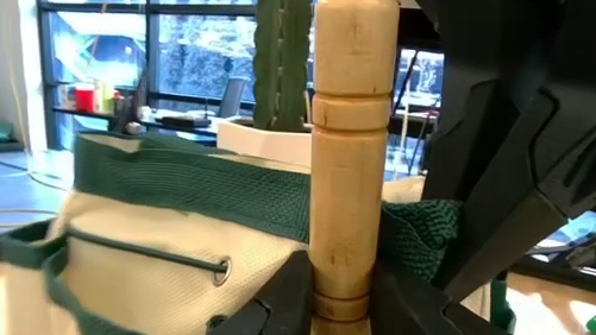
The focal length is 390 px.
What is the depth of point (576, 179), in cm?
8.4
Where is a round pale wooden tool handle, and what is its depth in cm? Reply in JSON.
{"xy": [352, 162], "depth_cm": 8.4}
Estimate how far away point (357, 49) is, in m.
0.077
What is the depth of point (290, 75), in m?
0.432
